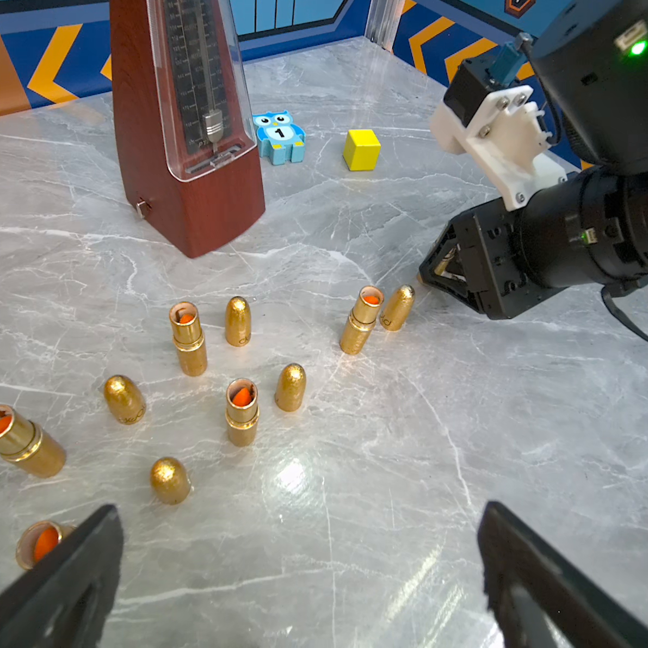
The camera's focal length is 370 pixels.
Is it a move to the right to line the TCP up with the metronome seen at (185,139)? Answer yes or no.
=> no
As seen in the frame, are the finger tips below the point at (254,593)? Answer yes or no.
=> no
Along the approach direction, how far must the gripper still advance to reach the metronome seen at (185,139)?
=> 21.9 centimetres
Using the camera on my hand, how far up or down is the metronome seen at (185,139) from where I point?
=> up: 7.4 centimetres
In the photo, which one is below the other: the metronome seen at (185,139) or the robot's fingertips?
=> the robot's fingertips
